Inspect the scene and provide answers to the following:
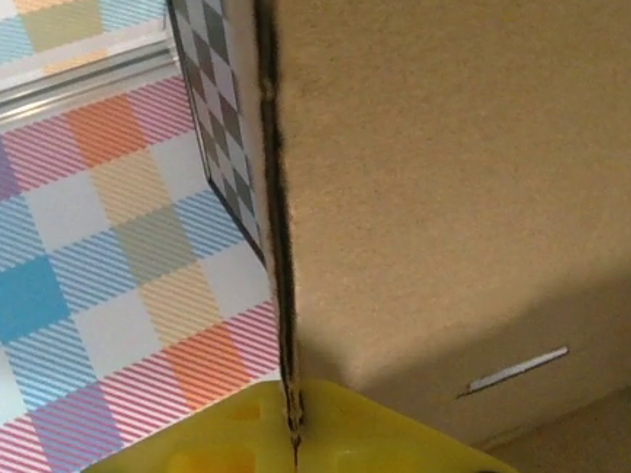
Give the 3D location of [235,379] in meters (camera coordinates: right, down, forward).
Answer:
(-0.106, 0.186, 0.758)

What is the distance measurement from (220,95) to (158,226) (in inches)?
13.84

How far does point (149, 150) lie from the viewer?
30.74 inches

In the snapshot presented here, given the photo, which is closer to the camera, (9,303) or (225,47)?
(225,47)

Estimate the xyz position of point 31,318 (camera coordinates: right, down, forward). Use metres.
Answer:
(-0.358, 0.103, 0.707)

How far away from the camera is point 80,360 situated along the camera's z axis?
714 mm

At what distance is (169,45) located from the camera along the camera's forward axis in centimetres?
76.9

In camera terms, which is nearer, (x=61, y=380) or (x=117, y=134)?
(x=61, y=380)

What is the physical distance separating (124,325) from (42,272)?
0.124 meters

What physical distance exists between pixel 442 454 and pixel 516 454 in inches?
6.25

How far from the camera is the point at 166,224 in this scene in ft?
2.524

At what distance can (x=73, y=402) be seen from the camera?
27.71 inches

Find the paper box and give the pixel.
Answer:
[509, 140]

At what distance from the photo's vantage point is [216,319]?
2.509ft

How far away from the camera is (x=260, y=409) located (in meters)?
0.083

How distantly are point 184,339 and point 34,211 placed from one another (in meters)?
0.259

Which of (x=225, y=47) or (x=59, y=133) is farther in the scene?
(x=59, y=133)

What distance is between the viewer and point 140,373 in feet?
2.395
